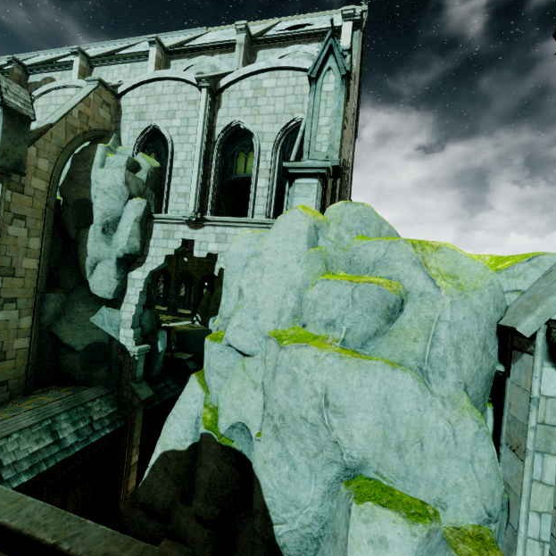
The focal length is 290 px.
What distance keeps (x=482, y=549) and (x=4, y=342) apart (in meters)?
15.2

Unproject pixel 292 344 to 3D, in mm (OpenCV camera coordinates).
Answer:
(235, 1089, 4681)

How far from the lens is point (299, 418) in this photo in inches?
170

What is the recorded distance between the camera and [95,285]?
13374 mm

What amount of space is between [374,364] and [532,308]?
7.96 feet

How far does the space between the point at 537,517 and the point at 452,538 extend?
1.38m

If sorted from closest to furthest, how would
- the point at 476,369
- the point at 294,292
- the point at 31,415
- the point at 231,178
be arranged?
the point at 476,369 < the point at 294,292 < the point at 31,415 < the point at 231,178

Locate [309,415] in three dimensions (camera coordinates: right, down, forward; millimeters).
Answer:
(460, 2024, 4183)

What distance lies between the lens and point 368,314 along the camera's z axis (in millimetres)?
4698

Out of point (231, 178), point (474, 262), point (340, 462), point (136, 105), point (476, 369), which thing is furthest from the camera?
point (231, 178)

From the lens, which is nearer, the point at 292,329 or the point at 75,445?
the point at 292,329

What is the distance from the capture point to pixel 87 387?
1337cm

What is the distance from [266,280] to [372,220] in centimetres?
285

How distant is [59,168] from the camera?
12.4 m

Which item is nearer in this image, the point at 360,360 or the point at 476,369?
the point at 360,360

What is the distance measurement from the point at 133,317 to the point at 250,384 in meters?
10.3

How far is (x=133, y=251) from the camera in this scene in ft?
43.8

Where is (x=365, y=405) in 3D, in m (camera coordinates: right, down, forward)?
(1.24, 1.81, 4.04)

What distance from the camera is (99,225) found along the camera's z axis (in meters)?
13.1

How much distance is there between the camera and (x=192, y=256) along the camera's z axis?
3145 centimetres

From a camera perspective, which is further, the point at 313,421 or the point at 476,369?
the point at 476,369

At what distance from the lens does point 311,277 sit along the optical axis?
19.7 feet

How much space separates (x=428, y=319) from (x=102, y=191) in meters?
14.3
